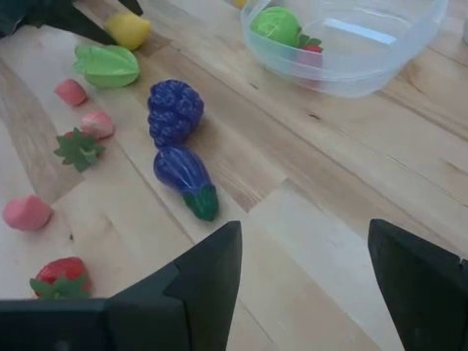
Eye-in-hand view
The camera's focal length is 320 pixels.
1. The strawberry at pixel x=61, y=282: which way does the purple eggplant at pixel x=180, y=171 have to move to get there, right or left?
left
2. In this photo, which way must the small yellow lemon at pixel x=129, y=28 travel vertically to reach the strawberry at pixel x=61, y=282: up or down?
down
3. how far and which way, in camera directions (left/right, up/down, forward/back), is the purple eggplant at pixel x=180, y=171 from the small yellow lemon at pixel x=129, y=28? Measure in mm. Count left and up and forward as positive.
(-104, -175, -135)
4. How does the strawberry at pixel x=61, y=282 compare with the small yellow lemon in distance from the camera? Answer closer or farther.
closer
